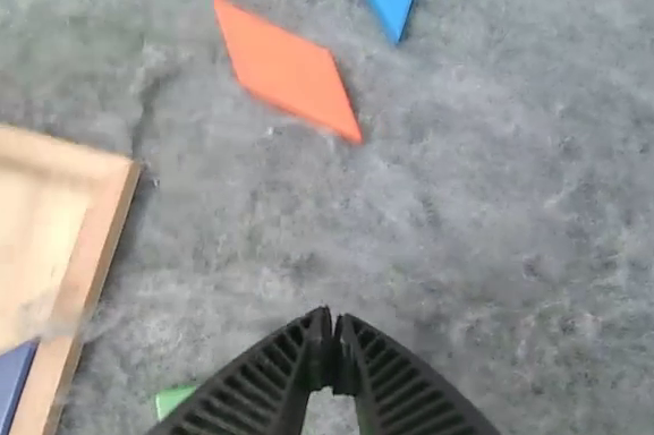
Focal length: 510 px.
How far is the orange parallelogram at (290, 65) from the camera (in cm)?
18.9
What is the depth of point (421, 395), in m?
0.098
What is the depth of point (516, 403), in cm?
18.2
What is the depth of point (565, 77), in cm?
20.2
